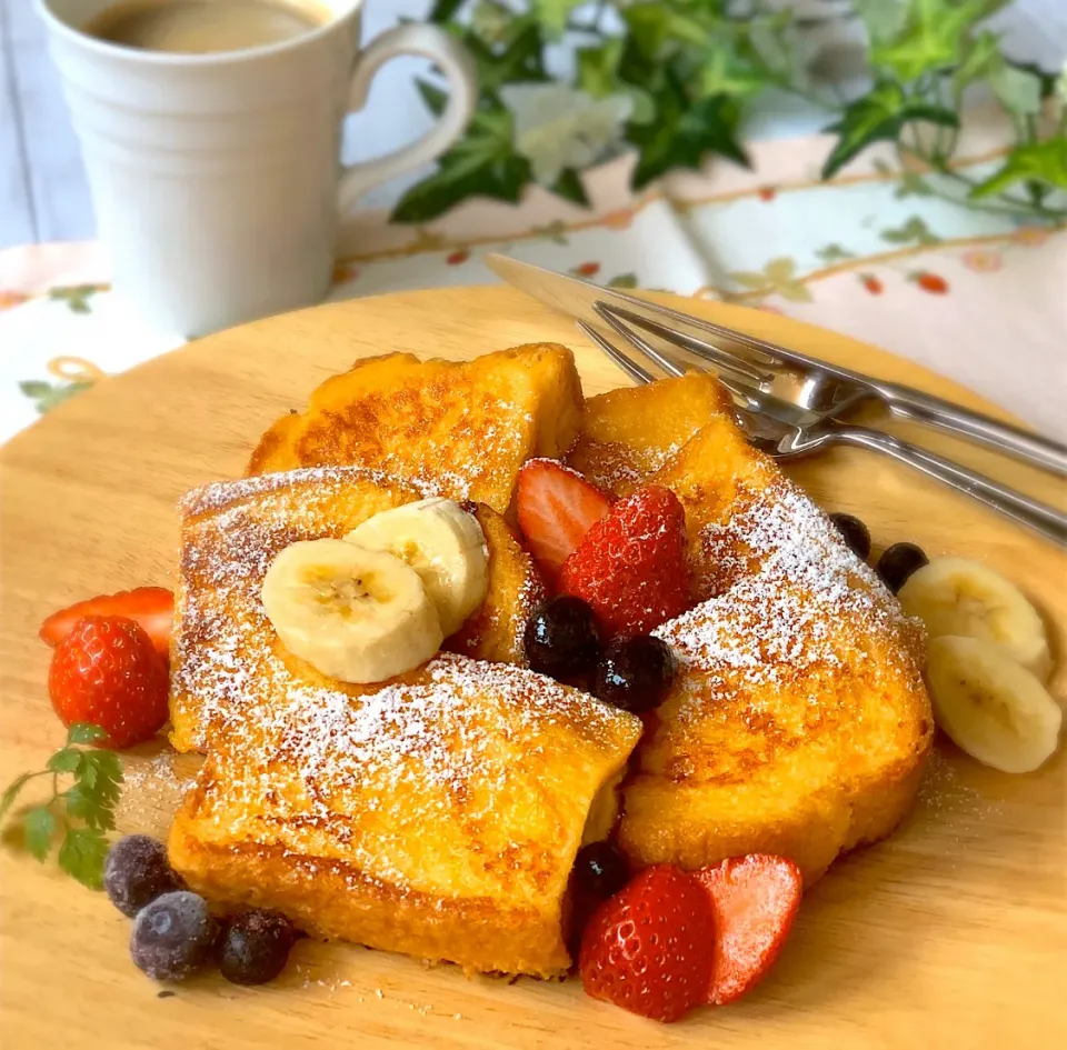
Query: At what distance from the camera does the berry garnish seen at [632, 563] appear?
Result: 0.358m
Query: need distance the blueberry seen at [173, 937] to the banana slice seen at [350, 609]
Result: 0.064m
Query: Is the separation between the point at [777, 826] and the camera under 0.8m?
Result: Yes
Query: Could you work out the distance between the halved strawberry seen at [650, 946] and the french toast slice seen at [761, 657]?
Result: 0.061m
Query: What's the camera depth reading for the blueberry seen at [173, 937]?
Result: 0.322m
